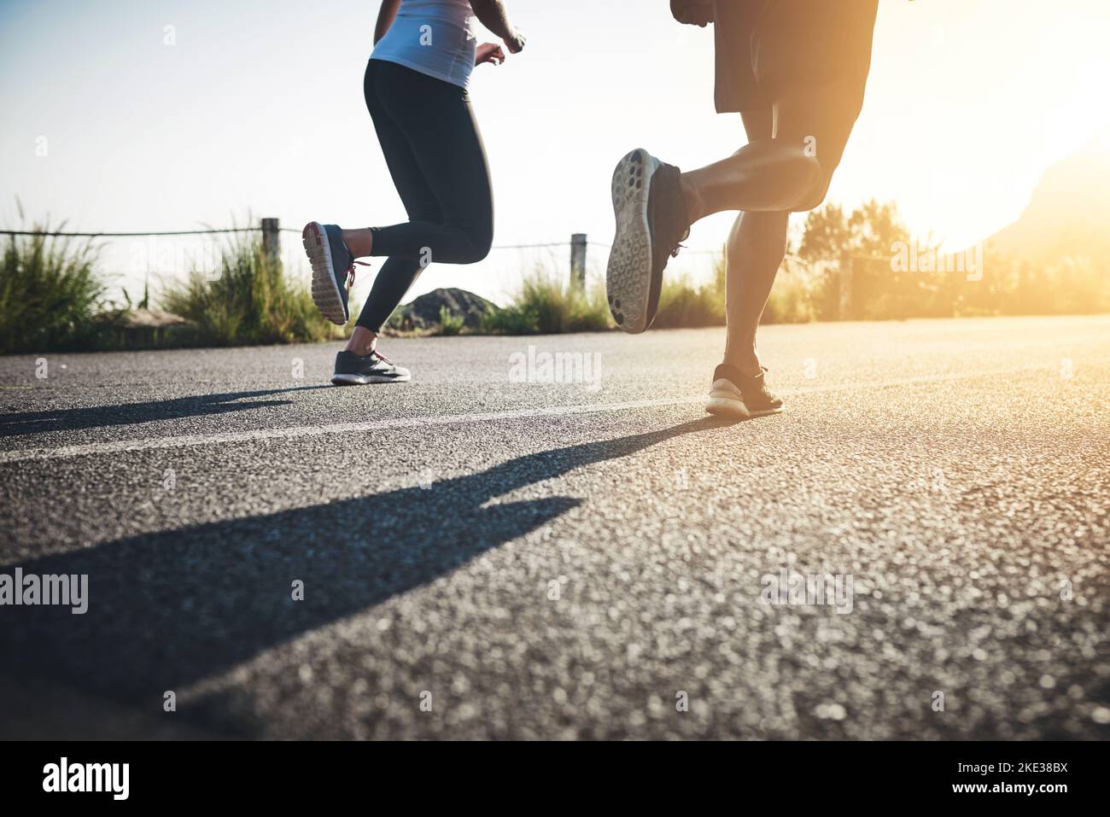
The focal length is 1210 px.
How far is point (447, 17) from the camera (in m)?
3.08
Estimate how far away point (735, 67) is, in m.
2.80
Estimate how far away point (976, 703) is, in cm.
197.0
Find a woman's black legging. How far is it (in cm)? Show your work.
Location: (425, 180)
Endpoints: (378, 331), (428, 76)
Span in the image = √((428 − 378)² + (331 − 76)²) = 260 px
True span ≈ 66.6 cm
Depth = focal length × true span / span in the image = 1210 × 66.6 / 260 = 309.9 cm
